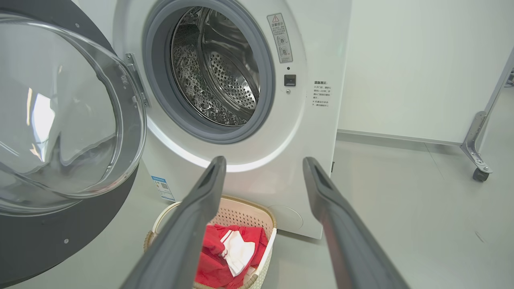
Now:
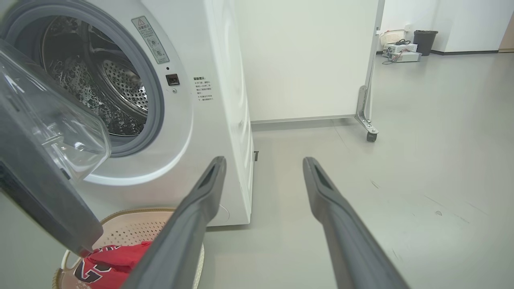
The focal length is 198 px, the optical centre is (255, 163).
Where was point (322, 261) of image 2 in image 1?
out of view
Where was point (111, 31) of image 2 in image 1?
[245, 25]
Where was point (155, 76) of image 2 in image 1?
[273, 74]
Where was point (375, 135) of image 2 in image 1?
[486, 174]
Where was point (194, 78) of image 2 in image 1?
[315, 82]
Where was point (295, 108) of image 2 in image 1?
[386, 123]
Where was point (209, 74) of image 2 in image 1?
[332, 81]
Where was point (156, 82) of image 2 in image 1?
[272, 80]
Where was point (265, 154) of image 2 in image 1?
[341, 167]
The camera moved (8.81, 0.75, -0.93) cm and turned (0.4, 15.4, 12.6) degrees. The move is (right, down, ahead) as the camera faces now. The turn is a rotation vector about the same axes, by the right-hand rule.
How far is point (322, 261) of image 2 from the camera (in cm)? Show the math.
Match in image 1: out of view, so can't triangulate
Depth by eye ≈ 50.2 cm
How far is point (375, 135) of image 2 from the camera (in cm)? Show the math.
Match in image 1: (486, 174)
Lens distortion: too large to triangulate
Depth by eye ≈ 95.8 cm
